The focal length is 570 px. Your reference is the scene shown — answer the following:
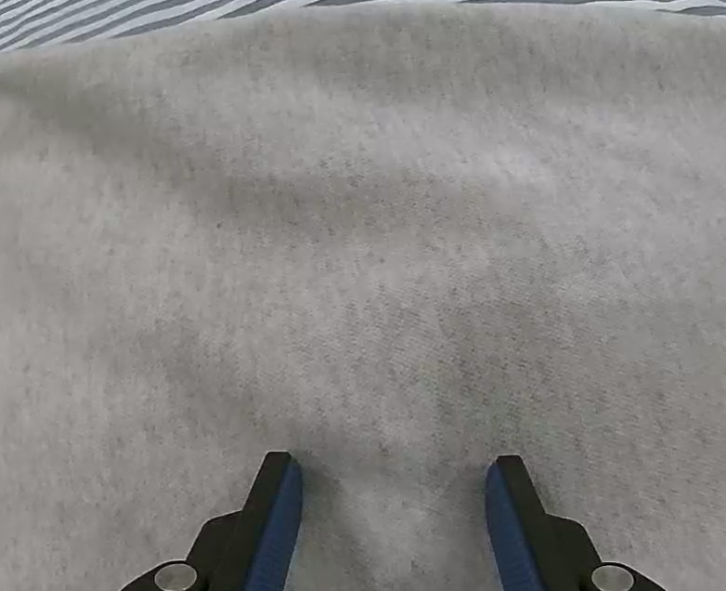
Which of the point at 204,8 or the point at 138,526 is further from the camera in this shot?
the point at 204,8

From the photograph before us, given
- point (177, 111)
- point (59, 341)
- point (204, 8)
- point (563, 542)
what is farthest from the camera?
point (204, 8)

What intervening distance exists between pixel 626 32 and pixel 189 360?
0.569ft

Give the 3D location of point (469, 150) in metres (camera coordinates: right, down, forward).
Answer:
(0.029, -0.040, 0.152)

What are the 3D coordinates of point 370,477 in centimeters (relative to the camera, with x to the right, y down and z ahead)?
(0.1, 3.8, 11.6)

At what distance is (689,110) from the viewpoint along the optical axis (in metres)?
0.160

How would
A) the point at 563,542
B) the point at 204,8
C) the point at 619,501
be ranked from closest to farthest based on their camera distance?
the point at 563,542
the point at 619,501
the point at 204,8

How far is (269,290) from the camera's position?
13.7 cm

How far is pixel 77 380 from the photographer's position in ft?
0.427

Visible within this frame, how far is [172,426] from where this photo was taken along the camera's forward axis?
0.124 metres

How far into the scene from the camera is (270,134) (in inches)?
6.12

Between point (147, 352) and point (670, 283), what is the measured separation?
0.131 metres

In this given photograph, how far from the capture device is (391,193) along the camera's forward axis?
0.146m

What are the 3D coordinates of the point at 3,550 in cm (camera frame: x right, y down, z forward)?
(-9.1, 6.2, 11.2)

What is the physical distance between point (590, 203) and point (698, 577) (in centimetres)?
9.7

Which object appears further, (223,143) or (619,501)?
(223,143)

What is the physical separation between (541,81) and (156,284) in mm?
128

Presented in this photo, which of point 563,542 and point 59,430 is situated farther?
point 59,430

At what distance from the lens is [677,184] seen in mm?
145

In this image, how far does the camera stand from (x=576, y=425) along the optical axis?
115mm

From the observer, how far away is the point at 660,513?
0.104 m

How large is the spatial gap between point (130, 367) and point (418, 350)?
0.069 metres
